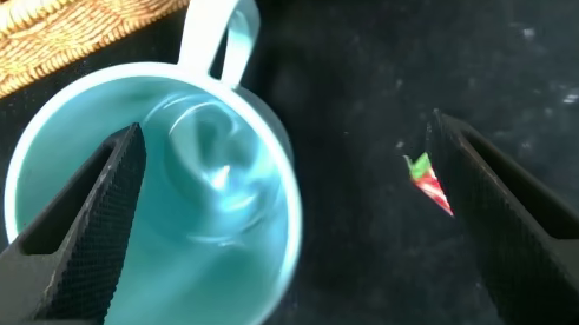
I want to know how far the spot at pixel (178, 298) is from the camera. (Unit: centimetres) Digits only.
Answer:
12.9
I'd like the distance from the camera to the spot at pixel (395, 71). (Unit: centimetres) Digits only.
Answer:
17.8
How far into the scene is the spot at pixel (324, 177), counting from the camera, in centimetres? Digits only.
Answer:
18.8
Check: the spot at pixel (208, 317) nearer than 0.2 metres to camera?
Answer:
Yep
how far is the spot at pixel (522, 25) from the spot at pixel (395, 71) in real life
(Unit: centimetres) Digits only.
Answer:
5.8
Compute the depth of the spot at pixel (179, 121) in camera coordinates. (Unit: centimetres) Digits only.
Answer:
18.0
